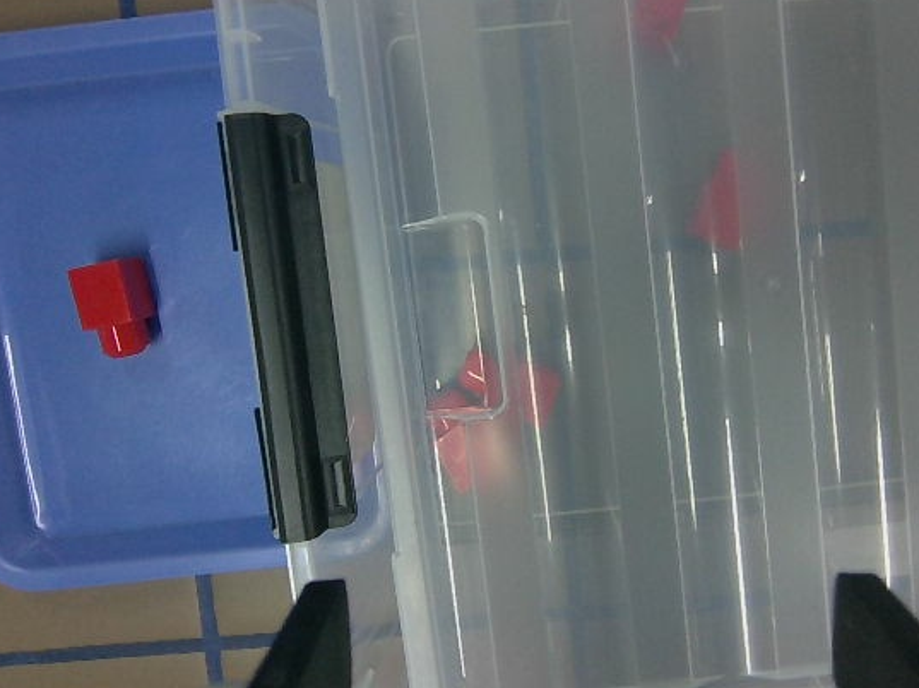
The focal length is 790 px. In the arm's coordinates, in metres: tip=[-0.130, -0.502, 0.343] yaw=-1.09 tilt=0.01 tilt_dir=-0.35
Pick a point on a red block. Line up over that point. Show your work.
Red block: at (115, 303)
Going straight down, the gripper lands at: (542, 342)
Error right in the picture ~ -0.258 m
Error up in the picture ~ 0.030 m
Picture right, in the arm's axes = (cos(yaw), sin(yaw)) = (cos(-1.09), sin(-1.09)) = (0.462, -0.887)
Picture up, in the arm's axes = (-sin(yaw), cos(yaw)) = (0.887, 0.462)
Move = error right * picture right + error up * picture up = -0.258 * (0.462, -0.887) + 0.030 * (0.887, 0.462) = (-0.093, 0.243) m
Target = tip + move = (-0.130, -0.502) + (-0.093, 0.243) = (-0.223, -0.259) m
Length of the move = sqrt((-0.093)**2 + 0.243**2) = 0.260 m
Already lined up (within 0.02 m)? 0.260 >= 0.02, so no
